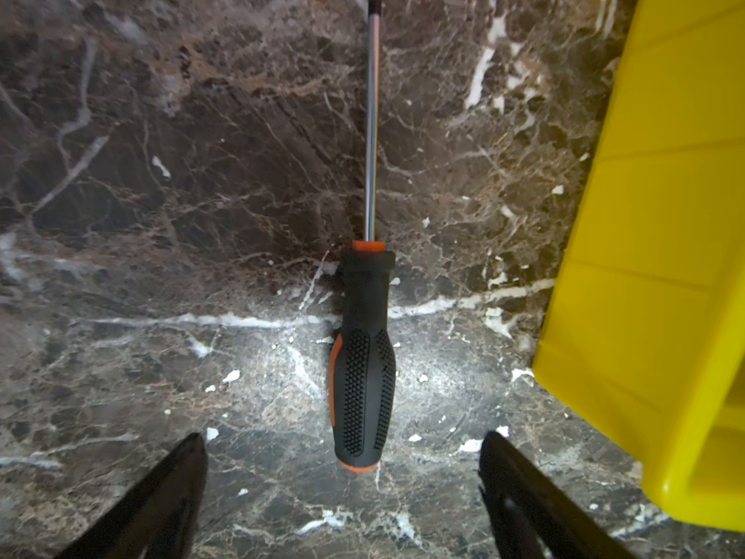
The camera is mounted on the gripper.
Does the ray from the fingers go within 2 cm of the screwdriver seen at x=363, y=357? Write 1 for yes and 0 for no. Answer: 1
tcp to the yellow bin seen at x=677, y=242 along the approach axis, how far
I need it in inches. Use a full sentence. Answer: The forward distance from the fingertips along the gripper's pointing direction to the yellow bin seen at x=677, y=242 is 1.6 in.
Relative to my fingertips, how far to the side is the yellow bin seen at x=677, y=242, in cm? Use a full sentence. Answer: With respect to the gripper tips, the lateral displacement of the yellow bin seen at x=677, y=242 is 12.1 cm to the right.
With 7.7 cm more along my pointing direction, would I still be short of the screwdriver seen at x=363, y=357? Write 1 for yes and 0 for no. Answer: 0
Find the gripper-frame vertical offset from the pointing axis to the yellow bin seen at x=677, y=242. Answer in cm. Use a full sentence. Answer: The gripper's vertical error to the yellow bin seen at x=677, y=242, expressed in its own frame, is 4.6 cm up.
